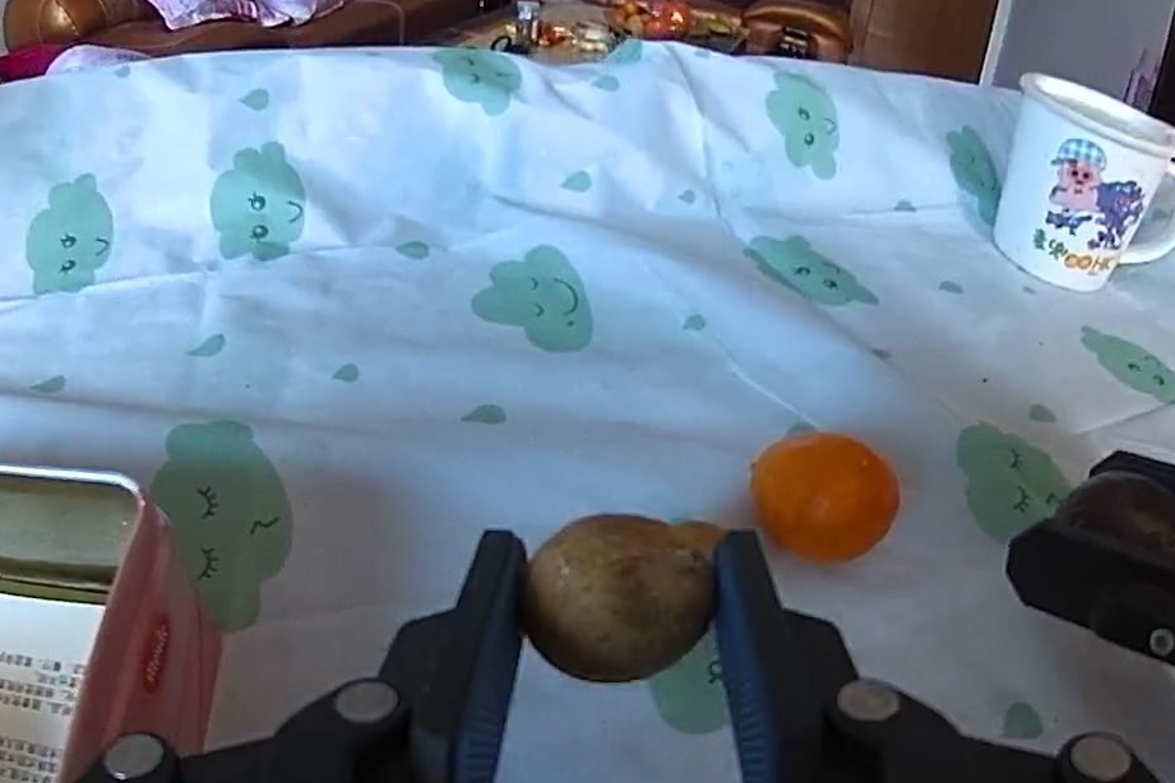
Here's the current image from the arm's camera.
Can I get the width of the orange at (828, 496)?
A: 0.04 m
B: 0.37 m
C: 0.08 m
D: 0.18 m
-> A
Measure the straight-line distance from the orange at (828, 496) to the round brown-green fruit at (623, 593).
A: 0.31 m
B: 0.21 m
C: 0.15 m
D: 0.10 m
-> D
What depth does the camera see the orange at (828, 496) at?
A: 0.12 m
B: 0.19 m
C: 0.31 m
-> B
